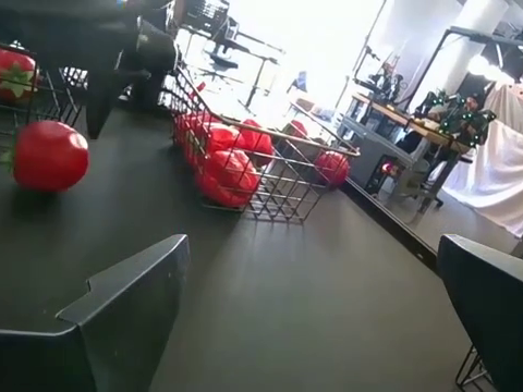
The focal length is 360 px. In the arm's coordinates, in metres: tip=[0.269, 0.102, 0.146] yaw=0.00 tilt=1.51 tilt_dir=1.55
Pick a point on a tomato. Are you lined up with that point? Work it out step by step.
Tomato: at (52, 156)
Spot straight below the gripper: below the image
Gap right in the image ~ -0.195 m
Gap up in the image ~ 0.209 m
Image right, in the arm's axes = (cos(yaw), sin(yaw)) = (cos(0.00), sin(0.00)) = (1.000, 0.000)
Image up, in the arm's axes = (-sin(yaw), cos(yaw)) = (0.000, 1.000)
Move = gap right * image right + gap up * image up = -0.195 * (1.000, 0.000) + 0.209 * (0.000, 1.000) = (-0.195, 0.209) m
Target = tip + move = (0.269, 0.102) + (-0.195, 0.209) = (0.074, 0.311) m
Distance to move = sqrt((-0.195)**2 + 0.209**2) = 0.286 m
Lined up (within 0.02 m)? 0.286 >= 0.02, so no
